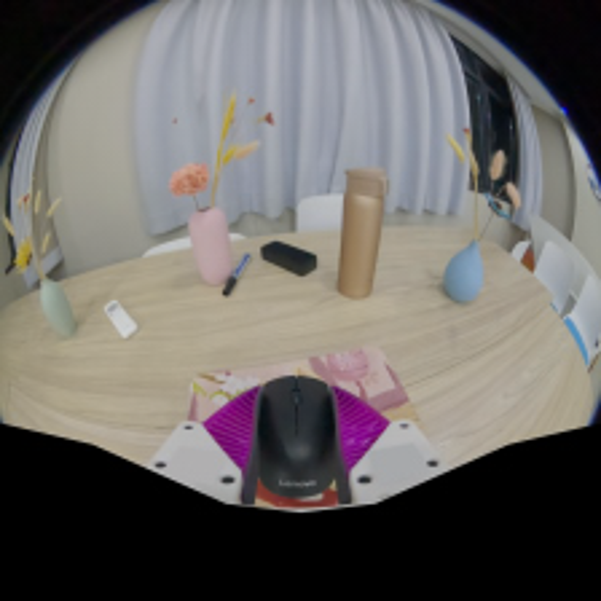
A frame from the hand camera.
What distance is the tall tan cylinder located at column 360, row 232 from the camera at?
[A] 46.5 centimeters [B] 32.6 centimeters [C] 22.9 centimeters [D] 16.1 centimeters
[B] 32.6 centimeters

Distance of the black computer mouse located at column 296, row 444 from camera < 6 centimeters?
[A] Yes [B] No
[B] No

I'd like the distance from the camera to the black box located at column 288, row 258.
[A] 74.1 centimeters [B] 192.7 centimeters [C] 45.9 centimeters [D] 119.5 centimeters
[C] 45.9 centimeters

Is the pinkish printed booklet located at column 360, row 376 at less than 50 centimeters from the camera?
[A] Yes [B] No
[A] Yes

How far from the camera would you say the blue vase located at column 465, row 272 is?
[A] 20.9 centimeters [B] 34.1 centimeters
[B] 34.1 centimeters

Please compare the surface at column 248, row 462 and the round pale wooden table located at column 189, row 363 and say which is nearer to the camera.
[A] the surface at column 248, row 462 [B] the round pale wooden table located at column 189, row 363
[A] the surface at column 248, row 462

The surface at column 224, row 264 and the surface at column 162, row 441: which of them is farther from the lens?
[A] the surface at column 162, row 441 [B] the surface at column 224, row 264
[B] the surface at column 224, row 264

